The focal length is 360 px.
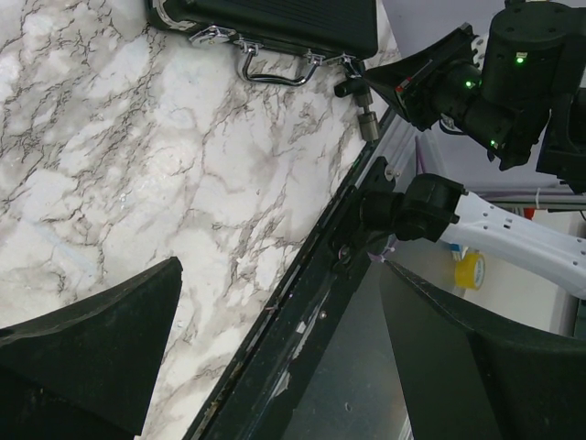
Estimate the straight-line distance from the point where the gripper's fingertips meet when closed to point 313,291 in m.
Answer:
0.377

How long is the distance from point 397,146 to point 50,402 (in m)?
0.662

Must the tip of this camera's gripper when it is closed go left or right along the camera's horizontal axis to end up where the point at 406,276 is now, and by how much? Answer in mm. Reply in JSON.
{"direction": "right", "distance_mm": 44}

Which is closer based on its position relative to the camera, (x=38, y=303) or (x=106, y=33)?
(x=38, y=303)

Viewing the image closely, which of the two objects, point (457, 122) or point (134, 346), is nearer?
point (134, 346)

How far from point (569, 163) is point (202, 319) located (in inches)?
14.75

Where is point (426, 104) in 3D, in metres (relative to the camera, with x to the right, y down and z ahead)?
(0.144, -0.133, 0.394)

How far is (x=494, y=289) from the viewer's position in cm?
213.7

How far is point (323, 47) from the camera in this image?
0.415 m

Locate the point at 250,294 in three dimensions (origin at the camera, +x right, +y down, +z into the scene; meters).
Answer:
(-0.054, 0.084, 0.431)

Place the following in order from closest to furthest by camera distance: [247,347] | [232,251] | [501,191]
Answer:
1. [232,251]
2. [247,347]
3. [501,191]

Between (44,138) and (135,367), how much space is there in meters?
0.241

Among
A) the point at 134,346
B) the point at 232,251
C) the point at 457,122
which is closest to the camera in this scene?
the point at 134,346

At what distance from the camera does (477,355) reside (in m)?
0.070

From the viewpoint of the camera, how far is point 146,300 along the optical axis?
11.5 cm

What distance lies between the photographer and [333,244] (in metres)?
0.532

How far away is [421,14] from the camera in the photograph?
60.4 cm

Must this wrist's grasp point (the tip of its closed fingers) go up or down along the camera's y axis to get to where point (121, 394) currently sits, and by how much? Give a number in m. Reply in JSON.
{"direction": "down", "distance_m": 0.029}

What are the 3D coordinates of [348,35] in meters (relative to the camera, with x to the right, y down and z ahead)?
(0.064, -0.227, 0.429)

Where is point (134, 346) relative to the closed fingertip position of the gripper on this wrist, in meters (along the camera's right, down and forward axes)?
(-0.042, 0.018, -0.043)

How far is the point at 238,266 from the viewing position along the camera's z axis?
1.361ft

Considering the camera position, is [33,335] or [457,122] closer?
[33,335]

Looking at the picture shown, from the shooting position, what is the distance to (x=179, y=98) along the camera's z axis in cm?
34.6

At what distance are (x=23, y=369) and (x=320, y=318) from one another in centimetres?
48.7

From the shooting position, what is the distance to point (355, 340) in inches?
23.86

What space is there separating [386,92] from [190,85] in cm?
21.8

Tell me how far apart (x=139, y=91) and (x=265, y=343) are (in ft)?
1.053
